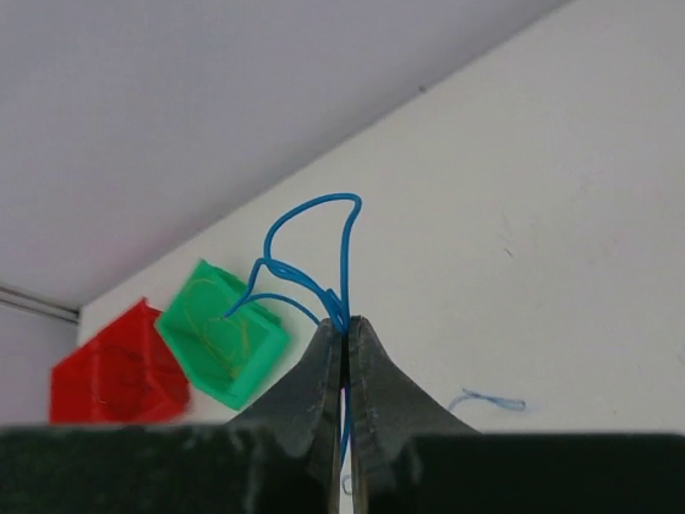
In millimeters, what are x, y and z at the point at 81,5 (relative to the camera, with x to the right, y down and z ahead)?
(-289, -277, 578)

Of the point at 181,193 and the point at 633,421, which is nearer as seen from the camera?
the point at 633,421

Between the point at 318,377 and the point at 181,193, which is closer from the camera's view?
the point at 318,377

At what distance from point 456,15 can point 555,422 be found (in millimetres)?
502

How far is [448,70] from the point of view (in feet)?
2.423

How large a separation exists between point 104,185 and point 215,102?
226mm

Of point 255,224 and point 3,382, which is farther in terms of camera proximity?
point 3,382

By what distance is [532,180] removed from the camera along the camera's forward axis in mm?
590

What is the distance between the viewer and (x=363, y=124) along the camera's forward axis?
789 millimetres

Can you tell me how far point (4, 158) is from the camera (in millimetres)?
717

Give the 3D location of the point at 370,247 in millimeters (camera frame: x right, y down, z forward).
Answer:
(32, -13, 684)

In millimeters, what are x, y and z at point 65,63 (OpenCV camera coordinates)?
(-334, -233, 629)

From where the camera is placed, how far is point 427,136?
70.0 centimetres

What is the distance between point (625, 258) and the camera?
0.502 m

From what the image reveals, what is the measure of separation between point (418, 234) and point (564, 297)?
0.633ft

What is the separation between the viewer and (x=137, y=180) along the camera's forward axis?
794mm

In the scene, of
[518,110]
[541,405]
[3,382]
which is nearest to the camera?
[541,405]

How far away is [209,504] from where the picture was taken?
0.098ft

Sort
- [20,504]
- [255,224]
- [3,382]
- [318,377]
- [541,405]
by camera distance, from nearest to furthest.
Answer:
[20,504] < [318,377] < [541,405] < [255,224] < [3,382]

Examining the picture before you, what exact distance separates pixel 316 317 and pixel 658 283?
0.390 m

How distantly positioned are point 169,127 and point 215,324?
0.281 m

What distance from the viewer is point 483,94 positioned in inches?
26.49

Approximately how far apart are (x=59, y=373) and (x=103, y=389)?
0.435 ft
